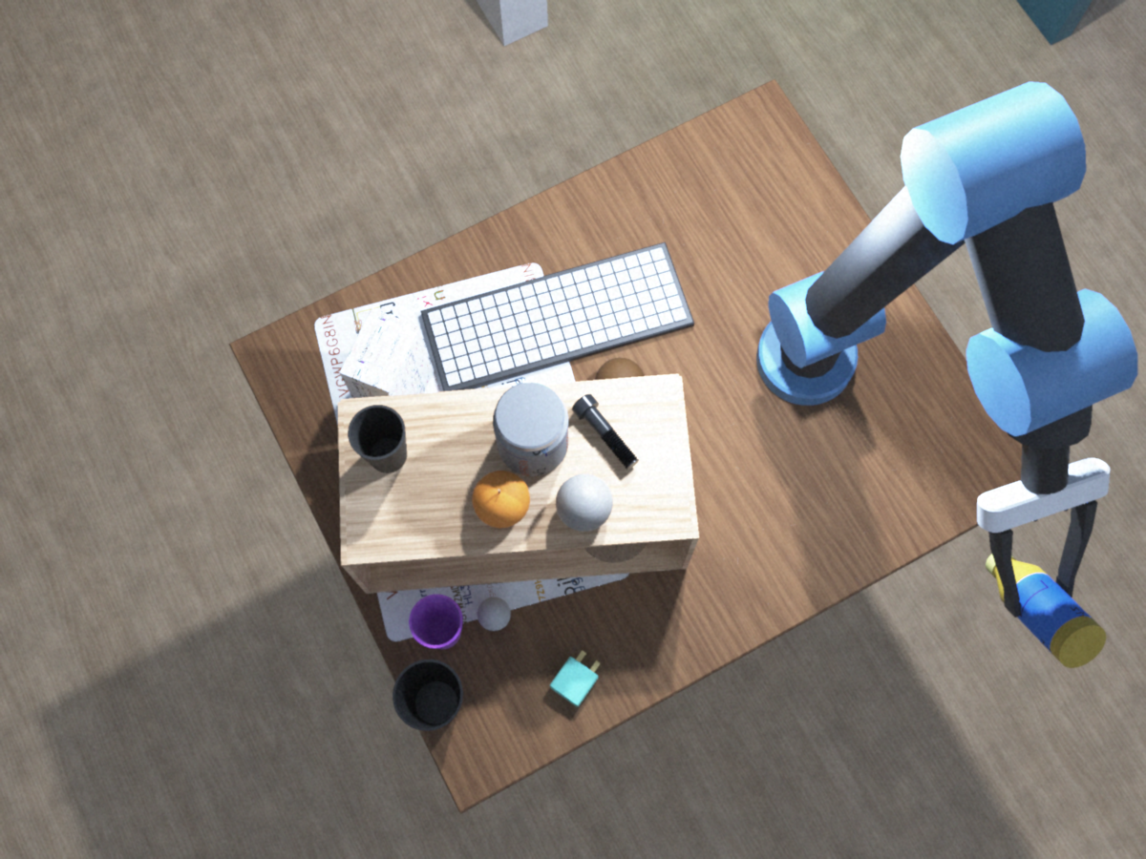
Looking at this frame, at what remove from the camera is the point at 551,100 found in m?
2.944

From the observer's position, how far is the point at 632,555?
1663 mm

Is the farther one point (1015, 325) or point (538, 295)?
point (538, 295)

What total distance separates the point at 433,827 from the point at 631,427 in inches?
49.15

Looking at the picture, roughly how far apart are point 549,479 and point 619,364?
0.794 feet

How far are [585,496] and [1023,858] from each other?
59.05 inches

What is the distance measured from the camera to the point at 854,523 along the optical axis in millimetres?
1686

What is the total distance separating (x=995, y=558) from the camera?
4.239ft

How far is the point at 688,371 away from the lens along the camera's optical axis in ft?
5.749

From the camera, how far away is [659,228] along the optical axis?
181.9cm

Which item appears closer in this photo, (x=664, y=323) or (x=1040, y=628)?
(x=1040, y=628)

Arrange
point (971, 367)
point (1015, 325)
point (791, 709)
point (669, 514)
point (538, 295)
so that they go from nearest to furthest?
point (1015, 325) < point (971, 367) < point (669, 514) < point (538, 295) < point (791, 709)

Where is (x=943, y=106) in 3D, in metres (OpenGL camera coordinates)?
(0.852, 0.744, -2.933)

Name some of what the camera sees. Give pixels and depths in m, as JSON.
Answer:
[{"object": "jar", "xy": [531, 429], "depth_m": 1.421}]

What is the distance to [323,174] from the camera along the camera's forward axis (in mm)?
2890

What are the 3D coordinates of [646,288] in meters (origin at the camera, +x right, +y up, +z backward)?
(0.102, 0.196, -1.771)

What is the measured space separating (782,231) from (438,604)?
0.719 meters

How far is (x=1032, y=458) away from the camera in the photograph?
1218 millimetres
